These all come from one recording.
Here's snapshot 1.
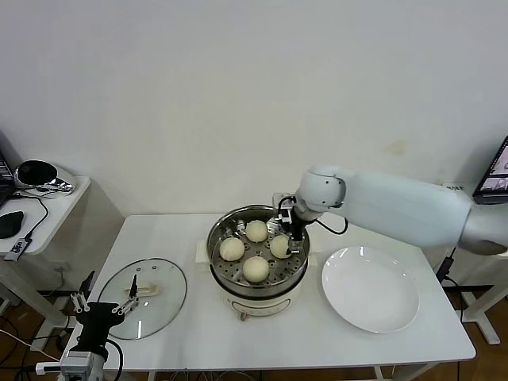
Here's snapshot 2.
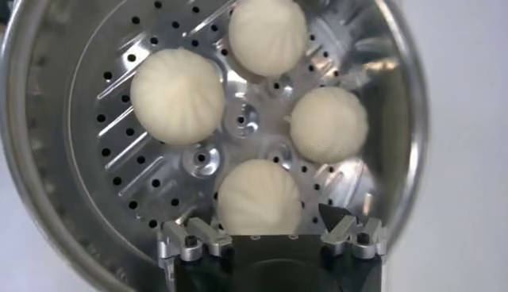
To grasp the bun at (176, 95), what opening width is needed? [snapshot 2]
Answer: 67 millimetres.
